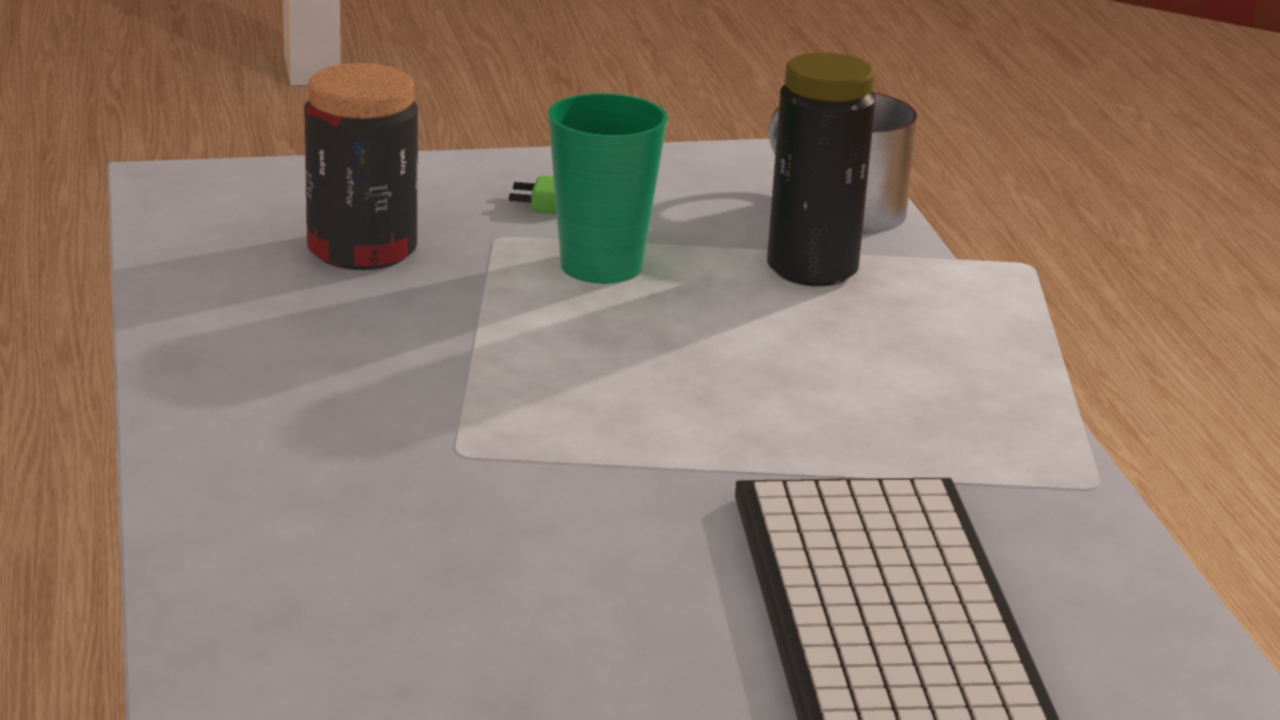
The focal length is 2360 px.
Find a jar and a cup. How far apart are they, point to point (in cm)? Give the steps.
Jar: at (361, 166), depth ≈ 160.8 cm
Cup: at (604, 182), depth ≈ 160.2 cm
Offset in the image plane ≈ 16.6 cm
Depth offset = 160.8 − 160.2 = 0.6 cm
Straight-line distance = √(offset in the image plane² + depth offset²) = √(16.6² + 0.6²) = 16.6 cm
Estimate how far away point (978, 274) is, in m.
1.690
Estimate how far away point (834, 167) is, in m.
1.612
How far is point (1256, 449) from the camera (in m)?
2.961
